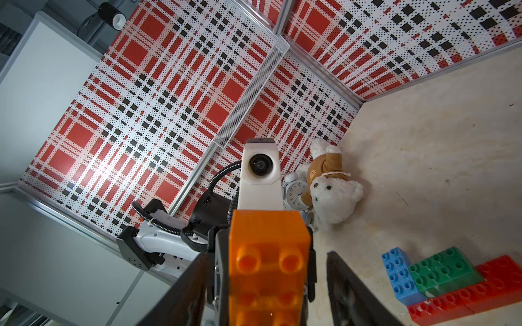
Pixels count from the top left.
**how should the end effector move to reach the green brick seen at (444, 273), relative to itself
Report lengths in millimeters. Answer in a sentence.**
I can touch the green brick seen at (444, 273) with my fingertips by moving 220 millimeters to the right, 125 millimeters down and 80 millimeters forward.

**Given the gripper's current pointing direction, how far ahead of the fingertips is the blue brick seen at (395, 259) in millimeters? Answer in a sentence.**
The approach depth from the fingertips to the blue brick seen at (395, 259) is about 125 millimeters.

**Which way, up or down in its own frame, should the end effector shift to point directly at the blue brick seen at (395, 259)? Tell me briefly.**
Move the gripper down.

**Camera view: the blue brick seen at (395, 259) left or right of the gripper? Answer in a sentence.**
The blue brick seen at (395, 259) lies to the gripper's right.

